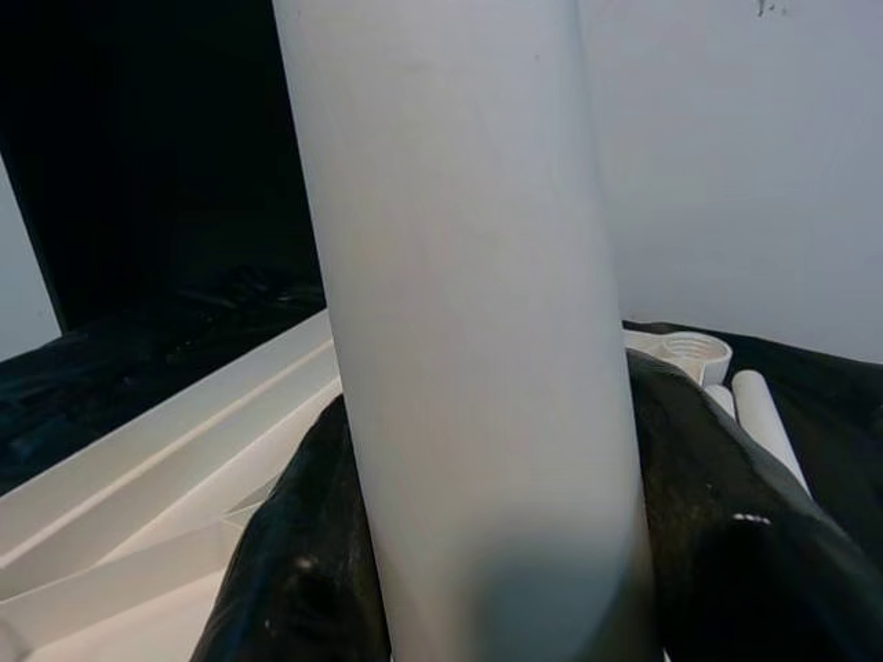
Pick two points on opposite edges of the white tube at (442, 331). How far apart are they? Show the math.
True span ≈ 3.4 cm
Endpoints: (337, 346), (615, 308)
Span in pixels = √((615 − 337)² + (346 − 308)²) = 281 px
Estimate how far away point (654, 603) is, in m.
0.07
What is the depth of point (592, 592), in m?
0.06
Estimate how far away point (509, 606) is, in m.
0.06
